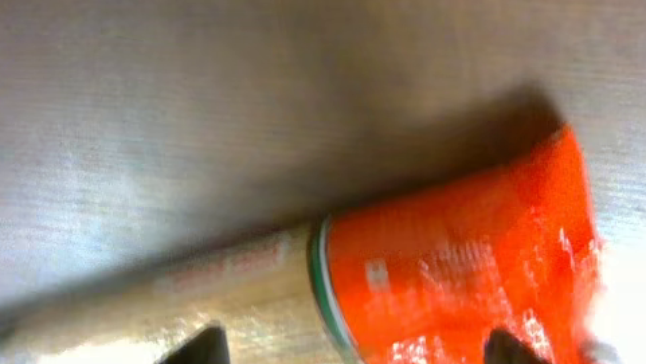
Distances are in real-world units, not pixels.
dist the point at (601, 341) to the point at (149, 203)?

Approx. 14.9 centimeters.

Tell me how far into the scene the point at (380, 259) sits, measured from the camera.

Approx. 11.4 centimeters.

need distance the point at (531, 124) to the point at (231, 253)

Approx. 9.8 centimeters.

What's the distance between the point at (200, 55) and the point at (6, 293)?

Approx. 14.2 centimeters.

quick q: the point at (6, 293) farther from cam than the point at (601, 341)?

Yes.

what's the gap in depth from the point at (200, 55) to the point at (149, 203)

Approx. 2.7 centimeters.

